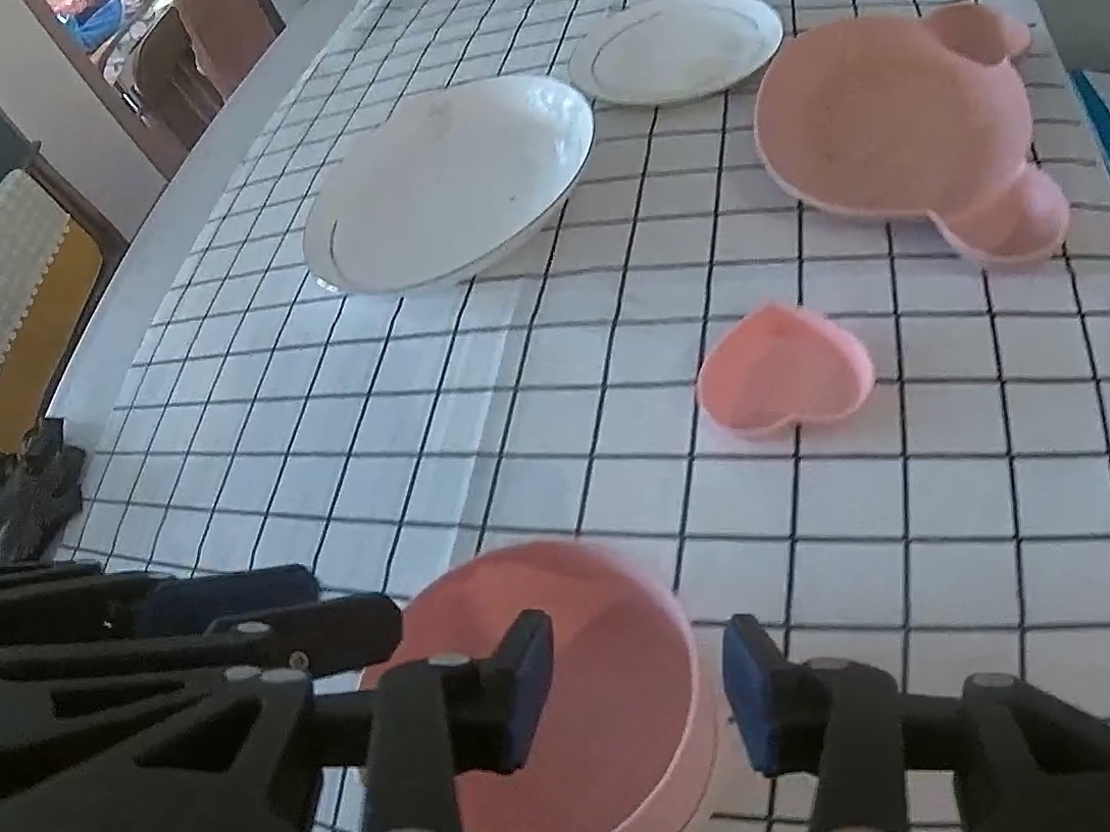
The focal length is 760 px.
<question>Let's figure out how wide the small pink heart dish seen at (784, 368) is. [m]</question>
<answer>0.078</answer>
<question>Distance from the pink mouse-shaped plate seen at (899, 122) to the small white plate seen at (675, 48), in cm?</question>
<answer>18.8</answer>
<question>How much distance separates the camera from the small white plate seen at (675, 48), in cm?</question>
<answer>50.5</answer>
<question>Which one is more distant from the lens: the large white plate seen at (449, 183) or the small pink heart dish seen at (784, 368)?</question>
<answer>large white plate</answer>
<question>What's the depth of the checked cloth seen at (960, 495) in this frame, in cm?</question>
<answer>30.2</answer>
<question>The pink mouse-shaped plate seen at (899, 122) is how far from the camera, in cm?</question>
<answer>41.2</answer>
